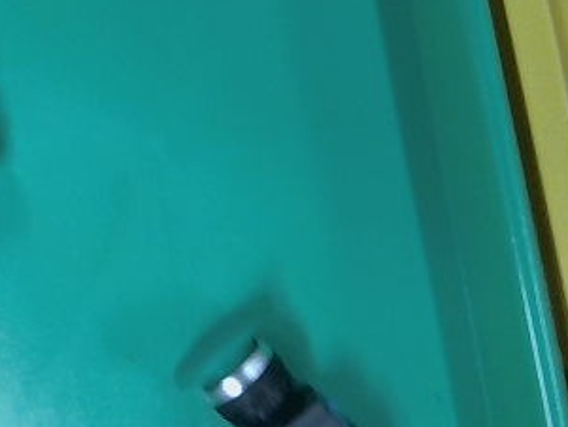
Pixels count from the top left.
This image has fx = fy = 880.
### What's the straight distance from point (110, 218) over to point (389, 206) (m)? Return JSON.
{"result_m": 0.105}

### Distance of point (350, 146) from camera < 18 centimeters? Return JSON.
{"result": false}

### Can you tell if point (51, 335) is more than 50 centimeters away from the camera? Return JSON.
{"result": false}

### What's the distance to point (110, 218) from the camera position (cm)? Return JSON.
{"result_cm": 33.0}

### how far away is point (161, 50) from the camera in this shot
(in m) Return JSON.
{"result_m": 0.333}

